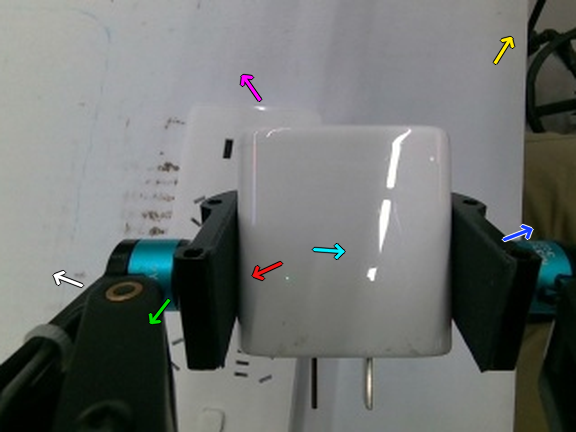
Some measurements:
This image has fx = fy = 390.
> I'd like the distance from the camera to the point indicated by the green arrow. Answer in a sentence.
The depth of the point indicated by the green arrow is 6.3 centimetres.
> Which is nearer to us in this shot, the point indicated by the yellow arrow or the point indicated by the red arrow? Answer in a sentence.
From the camera's viewpoint, the closer of the point indicated by the yellow arrow and the point indicated by the red arrow is the point indicated by the red arrow.
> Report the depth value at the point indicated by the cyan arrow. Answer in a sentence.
The range from the camera to the point indicated by the cyan arrow is 8.6 centimetres.
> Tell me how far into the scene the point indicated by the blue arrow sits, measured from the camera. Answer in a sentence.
The point indicated by the blue arrow is at a depth of 36.6 centimetres.
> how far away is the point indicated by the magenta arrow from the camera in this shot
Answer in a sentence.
The camera's distance to the point indicated by the magenta arrow comes out to 28.2 centimetres.
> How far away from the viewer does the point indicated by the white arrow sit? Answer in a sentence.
Along the camera's viewing axis, the point indicated by the white arrow is 27.5 centimetres out.
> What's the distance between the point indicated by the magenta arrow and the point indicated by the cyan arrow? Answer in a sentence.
The distance from the point indicated by the magenta arrow to the point indicated by the cyan arrow is 22.8 centimetres.
